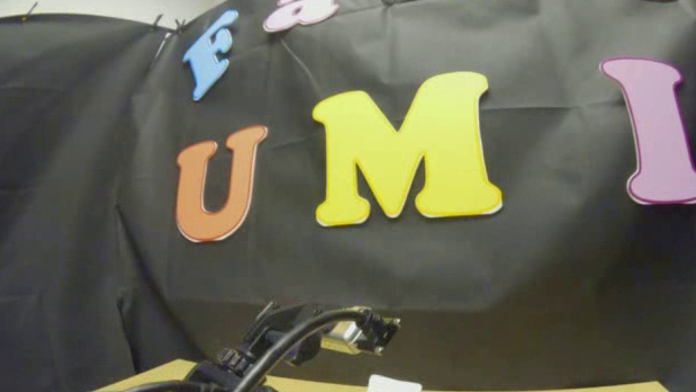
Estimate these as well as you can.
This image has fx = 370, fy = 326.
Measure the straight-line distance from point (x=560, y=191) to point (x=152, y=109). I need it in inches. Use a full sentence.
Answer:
A string stretched from point (x=560, y=191) to point (x=152, y=109) would measure 46.8 inches.
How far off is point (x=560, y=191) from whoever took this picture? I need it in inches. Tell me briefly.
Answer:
Along the camera's viewing axis, point (x=560, y=191) is 19.4 inches out.
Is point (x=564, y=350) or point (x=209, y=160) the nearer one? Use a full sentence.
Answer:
In the comparison between point (x=564, y=350) and point (x=209, y=160), the closer to the camera is point (x=564, y=350).
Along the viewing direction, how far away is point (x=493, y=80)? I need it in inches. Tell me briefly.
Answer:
Point (x=493, y=80) has a depth from the camera of 23.4 inches.
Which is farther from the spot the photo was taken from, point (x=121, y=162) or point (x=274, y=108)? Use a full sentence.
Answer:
As for point (x=121, y=162) and point (x=274, y=108), the farther away is point (x=121, y=162).
